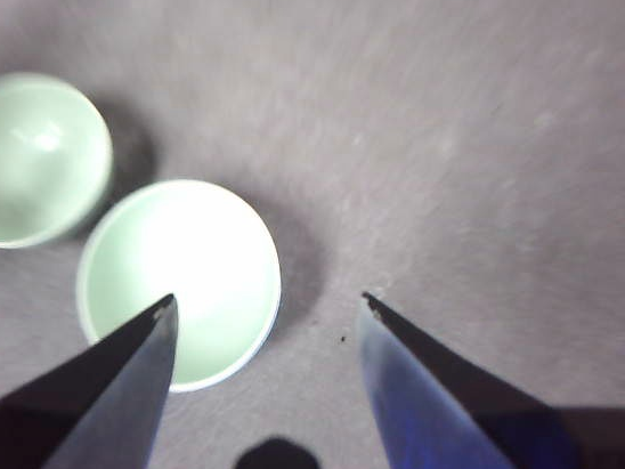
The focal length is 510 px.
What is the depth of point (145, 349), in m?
0.10
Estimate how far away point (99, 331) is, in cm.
34.8
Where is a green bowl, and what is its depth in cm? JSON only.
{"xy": [185, 237], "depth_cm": 41.0}
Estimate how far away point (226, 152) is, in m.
0.44
